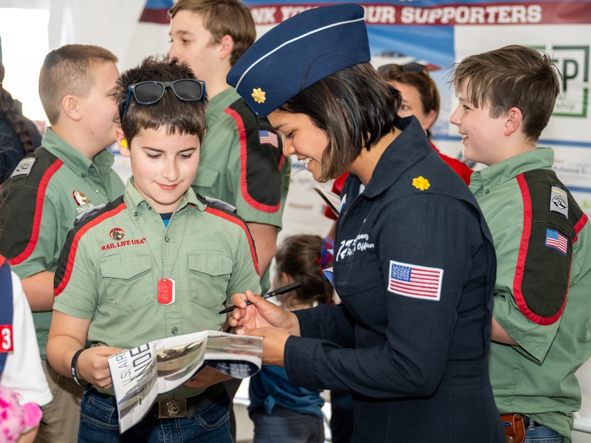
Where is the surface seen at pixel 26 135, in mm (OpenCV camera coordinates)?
(-1257, -403, 3028)

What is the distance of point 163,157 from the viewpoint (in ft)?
6.38

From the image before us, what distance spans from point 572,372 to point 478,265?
2.89 ft

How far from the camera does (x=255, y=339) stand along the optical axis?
62.2 inches

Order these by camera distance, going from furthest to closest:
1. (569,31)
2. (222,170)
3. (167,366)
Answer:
(569,31) → (222,170) → (167,366)

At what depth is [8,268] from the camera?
1.39 metres

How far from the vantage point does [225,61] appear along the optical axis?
117 inches

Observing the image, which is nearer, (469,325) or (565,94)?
(469,325)

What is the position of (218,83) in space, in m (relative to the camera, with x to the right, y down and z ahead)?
(-0.35, -0.63, 2.99)

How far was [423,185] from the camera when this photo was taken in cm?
146

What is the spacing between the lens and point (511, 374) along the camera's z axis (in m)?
2.07

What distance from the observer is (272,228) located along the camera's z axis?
112 inches

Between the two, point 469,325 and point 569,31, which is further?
point 569,31

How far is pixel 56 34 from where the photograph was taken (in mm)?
4771

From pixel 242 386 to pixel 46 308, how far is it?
8.89ft

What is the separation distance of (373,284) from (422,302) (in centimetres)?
17

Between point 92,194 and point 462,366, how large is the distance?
155cm

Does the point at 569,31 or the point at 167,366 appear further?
the point at 569,31

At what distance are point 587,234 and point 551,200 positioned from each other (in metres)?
0.22

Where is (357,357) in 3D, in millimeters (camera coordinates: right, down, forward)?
(141, 312, 1500)

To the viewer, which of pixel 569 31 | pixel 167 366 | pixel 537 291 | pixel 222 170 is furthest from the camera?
pixel 569 31

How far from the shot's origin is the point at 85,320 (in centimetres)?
189

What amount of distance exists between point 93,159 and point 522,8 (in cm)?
279
